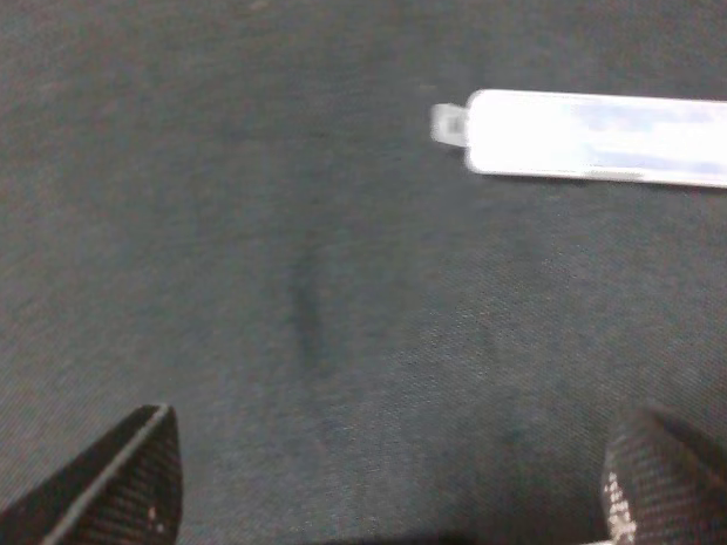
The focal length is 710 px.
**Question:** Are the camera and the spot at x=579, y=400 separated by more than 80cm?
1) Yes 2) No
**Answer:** 2

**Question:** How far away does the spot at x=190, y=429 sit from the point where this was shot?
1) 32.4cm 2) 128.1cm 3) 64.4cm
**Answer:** 1

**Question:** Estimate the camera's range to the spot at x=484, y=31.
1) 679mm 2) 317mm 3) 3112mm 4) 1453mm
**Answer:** 2

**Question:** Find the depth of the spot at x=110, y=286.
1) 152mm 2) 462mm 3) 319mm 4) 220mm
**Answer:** 3

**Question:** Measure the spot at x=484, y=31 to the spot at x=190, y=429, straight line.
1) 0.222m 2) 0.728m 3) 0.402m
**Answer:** 1

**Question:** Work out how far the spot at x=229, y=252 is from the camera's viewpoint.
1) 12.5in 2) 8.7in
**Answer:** 1

